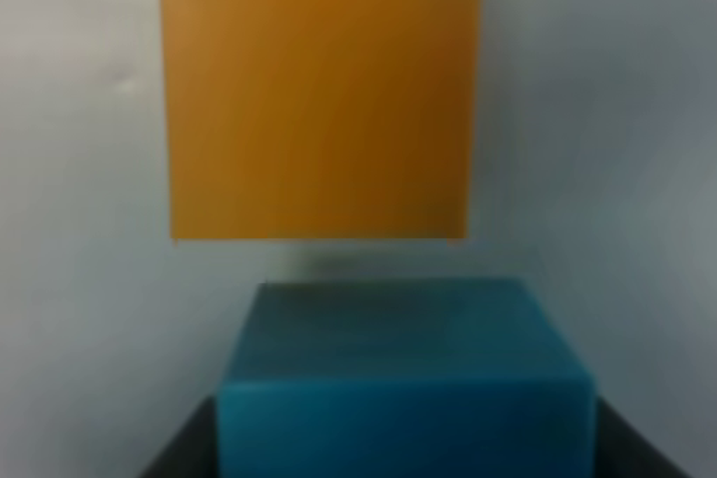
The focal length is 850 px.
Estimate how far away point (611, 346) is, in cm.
16.0
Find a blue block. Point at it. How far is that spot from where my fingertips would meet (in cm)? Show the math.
Where the fingertips would meet: at (377, 429), depth ~ 12.0 cm
Blue block: at (399, 415), depth ~ 9.6 cm
Ahead = object depth - fingertip depth = 9.6 - 12.0 = -2.4 cm
Right of the fingertips ~ 0.2 cm
Down from the fingertips ~ -0.7 cm
Straight-line distance = sqrt(ahead**2 + right**2 + down**2) = sqrt((-2.4)**2 + 0.2**2 + (-0.7)**2) = 2.5 cm
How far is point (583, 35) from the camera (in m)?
0.146
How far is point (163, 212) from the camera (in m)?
0.147
